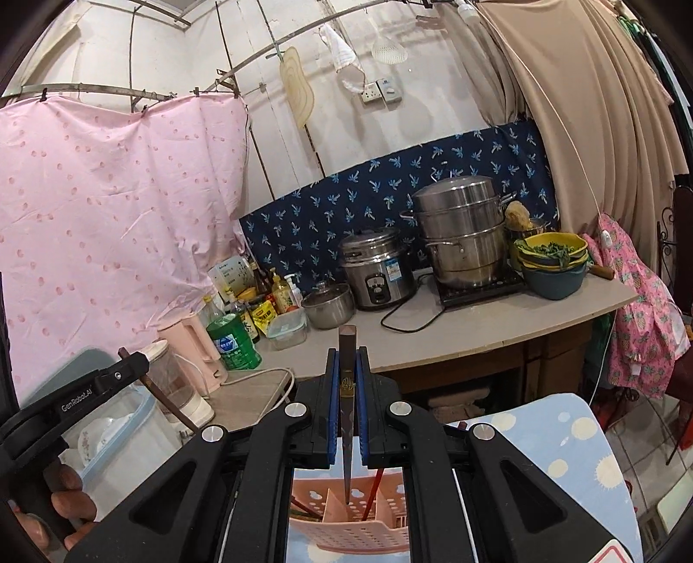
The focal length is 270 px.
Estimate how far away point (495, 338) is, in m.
0.580
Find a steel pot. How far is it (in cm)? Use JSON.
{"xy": [328, 307], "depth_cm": 92.0}
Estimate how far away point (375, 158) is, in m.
1.100
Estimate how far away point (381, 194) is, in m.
1.046
